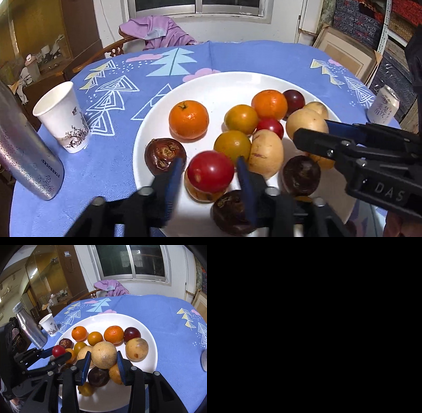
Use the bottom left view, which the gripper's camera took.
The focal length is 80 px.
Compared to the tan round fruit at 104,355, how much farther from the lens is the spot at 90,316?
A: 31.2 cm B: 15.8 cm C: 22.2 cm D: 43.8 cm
C
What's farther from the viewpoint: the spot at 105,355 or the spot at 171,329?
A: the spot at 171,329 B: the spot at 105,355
A
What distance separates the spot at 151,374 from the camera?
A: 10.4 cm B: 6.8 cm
B
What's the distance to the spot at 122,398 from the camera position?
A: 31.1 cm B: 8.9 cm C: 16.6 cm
B
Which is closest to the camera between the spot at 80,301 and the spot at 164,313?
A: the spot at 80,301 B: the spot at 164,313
B
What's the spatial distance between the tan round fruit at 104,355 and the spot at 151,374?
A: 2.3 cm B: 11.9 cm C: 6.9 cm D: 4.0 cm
C
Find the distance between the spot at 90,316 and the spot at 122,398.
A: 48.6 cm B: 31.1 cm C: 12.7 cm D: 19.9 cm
B
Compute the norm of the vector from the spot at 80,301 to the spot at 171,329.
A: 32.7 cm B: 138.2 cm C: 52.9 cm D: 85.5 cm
C
